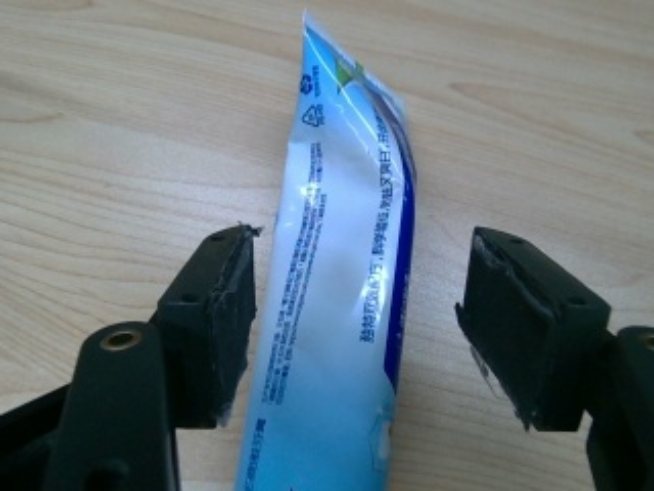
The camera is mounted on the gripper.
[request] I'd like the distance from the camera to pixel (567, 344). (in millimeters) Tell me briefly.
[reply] 72 mm from the camera.
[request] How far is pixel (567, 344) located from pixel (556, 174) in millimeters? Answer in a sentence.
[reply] My estimate is 119 mm.
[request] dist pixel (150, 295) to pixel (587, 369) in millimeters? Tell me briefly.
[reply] Just about 135 mm.
